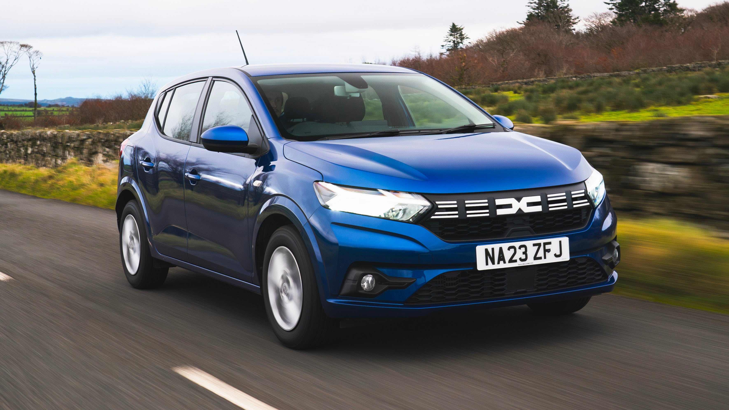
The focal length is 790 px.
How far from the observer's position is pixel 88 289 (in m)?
6.64

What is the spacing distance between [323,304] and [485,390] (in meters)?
1.00

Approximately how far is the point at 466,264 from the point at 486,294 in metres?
0.21

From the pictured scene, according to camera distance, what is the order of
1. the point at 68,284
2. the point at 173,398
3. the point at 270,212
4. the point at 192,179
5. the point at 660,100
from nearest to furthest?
the point at 173,398, the point at 270,212, the point at 192,179, the point at 68,284, the point at 660,100

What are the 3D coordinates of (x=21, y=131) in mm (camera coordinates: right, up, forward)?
(-11635, 2505, 26875)

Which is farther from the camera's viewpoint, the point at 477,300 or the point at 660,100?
the point at 660,100

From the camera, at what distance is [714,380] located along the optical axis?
381cm

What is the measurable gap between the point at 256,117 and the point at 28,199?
13609mm

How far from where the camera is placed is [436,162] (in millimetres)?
4215

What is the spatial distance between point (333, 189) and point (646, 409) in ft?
6.10

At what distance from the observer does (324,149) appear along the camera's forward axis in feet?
14.9

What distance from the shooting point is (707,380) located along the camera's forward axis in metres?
3.82

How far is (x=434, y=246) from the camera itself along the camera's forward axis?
399cm

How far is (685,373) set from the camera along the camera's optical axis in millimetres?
3934

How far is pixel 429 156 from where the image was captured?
4340mm

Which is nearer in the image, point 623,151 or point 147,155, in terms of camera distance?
point 147,155

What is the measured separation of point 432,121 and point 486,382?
2.19 meters

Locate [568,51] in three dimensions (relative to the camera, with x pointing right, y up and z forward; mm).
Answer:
(20104, 15055, 77938)

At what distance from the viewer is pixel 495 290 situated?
413 centimetres

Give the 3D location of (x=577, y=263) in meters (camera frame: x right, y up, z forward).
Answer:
(1.17, -0.32, 4.34)

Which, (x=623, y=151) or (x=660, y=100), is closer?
(x=623, y=151)

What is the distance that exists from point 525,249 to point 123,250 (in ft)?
13.6

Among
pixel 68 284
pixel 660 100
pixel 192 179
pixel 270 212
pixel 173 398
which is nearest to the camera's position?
pixel 173 398
